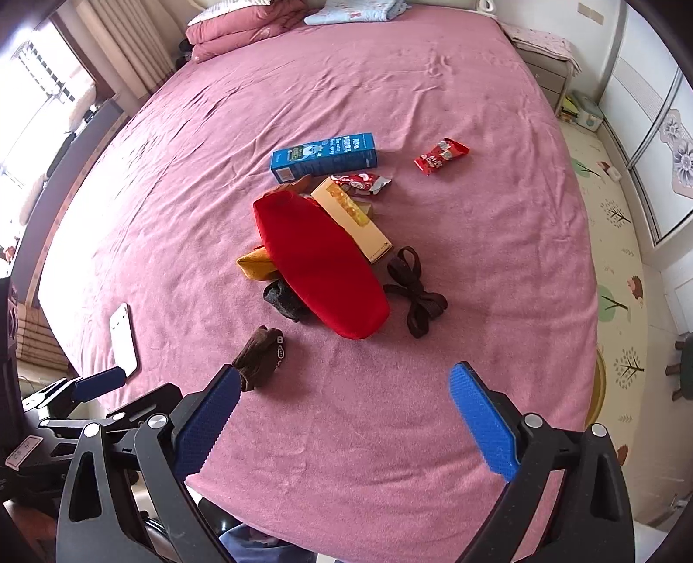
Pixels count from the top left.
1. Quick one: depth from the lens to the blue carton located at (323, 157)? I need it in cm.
Approx. 39.7 centimeters.
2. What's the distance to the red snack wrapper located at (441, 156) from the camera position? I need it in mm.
Approx. 381 millimeters.
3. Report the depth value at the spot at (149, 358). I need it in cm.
Approx. 37.2 centimeters.
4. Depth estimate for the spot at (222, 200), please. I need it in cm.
Approx. 46.2 centimeters.
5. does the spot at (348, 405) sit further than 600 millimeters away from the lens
No.
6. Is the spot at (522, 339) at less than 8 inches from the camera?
No.
